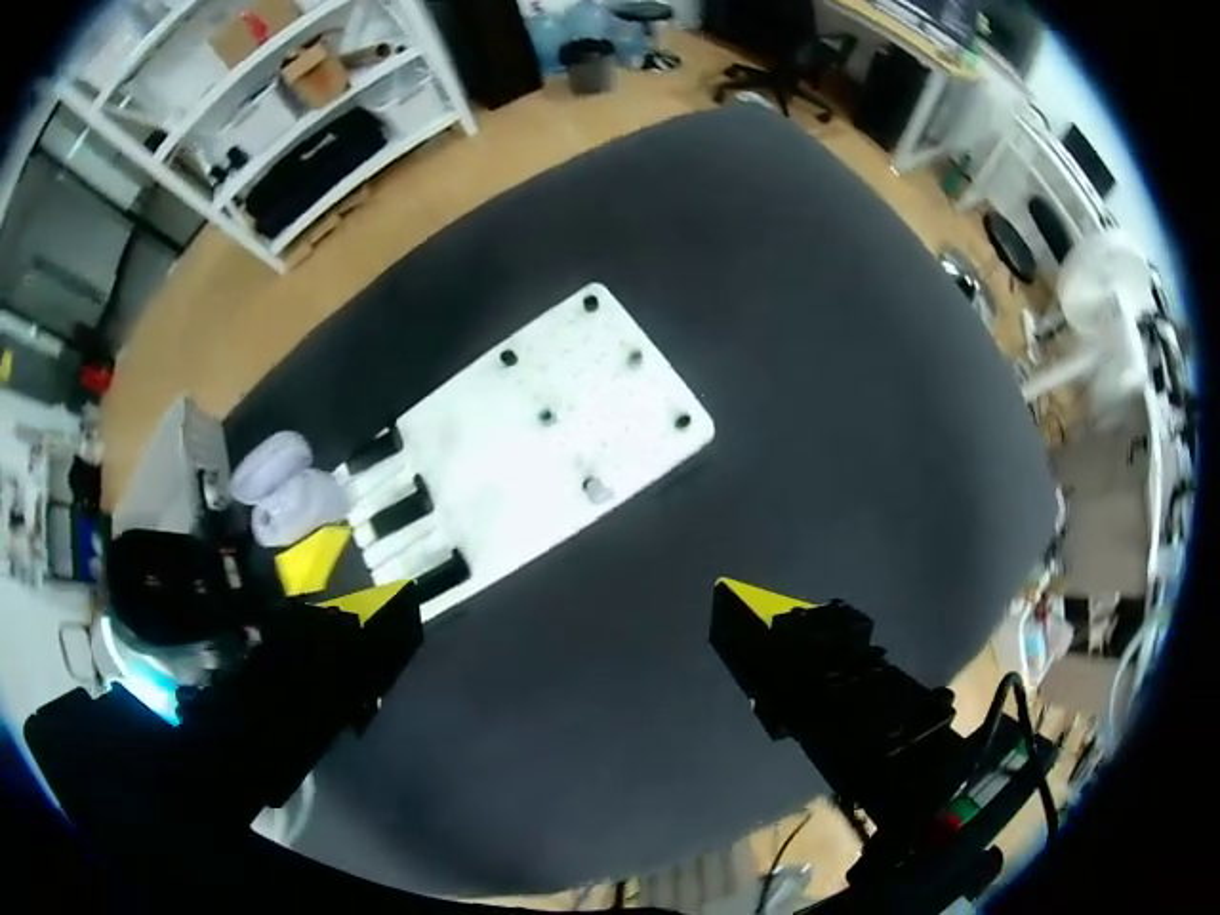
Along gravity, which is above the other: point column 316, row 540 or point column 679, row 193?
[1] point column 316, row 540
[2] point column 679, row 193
1
